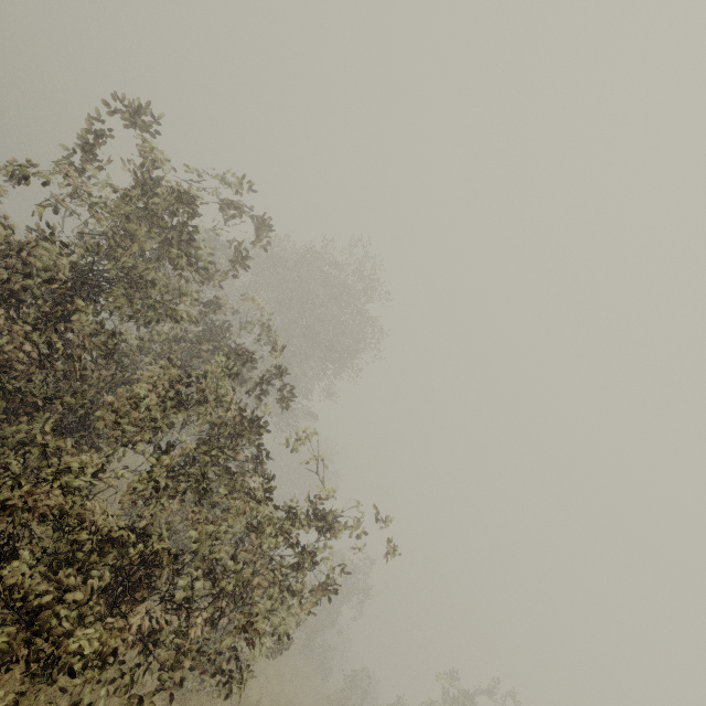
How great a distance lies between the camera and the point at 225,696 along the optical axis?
16.3ft

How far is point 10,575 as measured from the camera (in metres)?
3.74

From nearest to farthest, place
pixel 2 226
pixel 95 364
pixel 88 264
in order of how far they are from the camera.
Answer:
pixel 2 226, pixel 88 264, pixel 95 364

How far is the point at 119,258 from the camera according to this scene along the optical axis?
20.4 ft

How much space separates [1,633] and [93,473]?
191cm

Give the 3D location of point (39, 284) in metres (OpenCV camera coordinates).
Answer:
(-5.24, -1.15, 5.90)

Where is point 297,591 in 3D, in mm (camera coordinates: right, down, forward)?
(-851, 3650, 5395)

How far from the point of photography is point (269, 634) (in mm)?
9258

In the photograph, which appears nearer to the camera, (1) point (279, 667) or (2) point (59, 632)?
(2) point (59, 632)

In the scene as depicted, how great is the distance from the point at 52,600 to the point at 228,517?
2045mm

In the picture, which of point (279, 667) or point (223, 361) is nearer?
point (223, 361)

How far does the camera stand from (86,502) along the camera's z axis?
4488 millimetres

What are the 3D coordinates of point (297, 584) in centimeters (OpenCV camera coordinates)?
(-85, 353, 539)

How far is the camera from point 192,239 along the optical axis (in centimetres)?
629

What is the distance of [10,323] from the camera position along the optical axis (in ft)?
18.2

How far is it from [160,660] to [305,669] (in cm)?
2398

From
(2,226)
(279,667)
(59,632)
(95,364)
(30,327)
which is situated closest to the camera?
(59,632)

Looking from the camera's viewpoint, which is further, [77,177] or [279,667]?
[279,667]

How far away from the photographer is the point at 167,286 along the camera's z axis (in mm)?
7020
